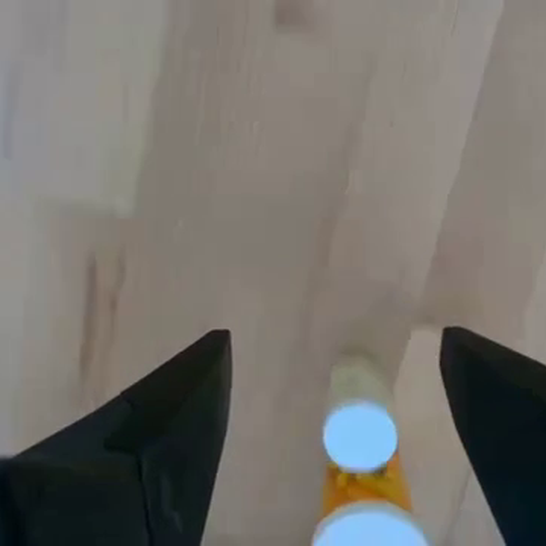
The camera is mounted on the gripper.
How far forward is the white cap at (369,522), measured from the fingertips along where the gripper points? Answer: Approximately 36mm.
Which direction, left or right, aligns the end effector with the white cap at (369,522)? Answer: right
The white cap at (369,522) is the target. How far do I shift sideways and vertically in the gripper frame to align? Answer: Right 19mm / down 93mm.
